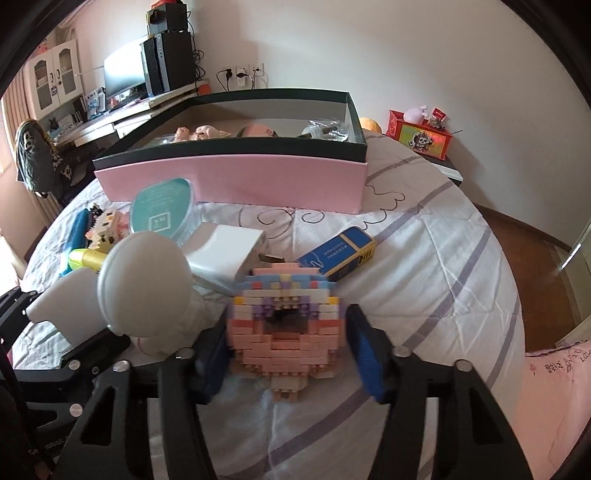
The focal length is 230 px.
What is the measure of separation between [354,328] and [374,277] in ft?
0.145

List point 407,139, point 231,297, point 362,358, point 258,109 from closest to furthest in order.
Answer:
point 362,358 → point 231,297 → point 258,109 → point 407,139

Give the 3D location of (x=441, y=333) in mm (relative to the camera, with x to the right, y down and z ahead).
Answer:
(85, 45, 102)

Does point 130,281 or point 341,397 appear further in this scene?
point 341,397

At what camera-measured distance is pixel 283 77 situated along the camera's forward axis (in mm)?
974

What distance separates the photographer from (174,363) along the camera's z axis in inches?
2.63

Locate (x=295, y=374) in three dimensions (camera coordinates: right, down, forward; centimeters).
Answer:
(0.2, 5.1, 8.5)

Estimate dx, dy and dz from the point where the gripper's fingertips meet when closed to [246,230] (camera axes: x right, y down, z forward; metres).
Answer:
(-0.028, -0.050, 0.004)

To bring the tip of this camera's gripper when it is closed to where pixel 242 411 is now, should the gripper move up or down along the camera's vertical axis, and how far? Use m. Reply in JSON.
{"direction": "down", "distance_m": 0.036}

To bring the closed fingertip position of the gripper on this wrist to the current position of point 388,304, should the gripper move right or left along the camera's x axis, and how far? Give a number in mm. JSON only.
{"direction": "right", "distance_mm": 53}

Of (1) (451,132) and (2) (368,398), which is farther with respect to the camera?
(1) (451,132)

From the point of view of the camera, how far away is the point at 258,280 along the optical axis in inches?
3.82

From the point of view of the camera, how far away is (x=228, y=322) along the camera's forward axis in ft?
0.307

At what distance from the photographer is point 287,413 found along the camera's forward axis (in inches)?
3.27

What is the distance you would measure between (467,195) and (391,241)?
64.06 inches

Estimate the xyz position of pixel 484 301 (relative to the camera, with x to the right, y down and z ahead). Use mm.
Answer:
(132, 33, 111)

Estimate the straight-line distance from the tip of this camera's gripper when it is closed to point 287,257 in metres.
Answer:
0.036

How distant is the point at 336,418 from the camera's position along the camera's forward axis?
8.0 centimetres

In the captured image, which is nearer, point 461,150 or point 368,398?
point 368,398

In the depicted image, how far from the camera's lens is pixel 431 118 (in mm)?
880

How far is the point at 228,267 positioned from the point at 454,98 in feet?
4.754

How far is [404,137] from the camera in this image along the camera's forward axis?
913 mm

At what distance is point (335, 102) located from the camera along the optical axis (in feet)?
0.933

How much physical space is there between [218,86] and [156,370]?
145.9 cm

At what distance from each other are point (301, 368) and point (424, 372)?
0.160ft

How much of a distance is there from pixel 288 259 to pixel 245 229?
1.27 inches

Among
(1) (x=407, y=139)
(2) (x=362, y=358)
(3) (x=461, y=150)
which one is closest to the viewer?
(2) (x=362, y=358)
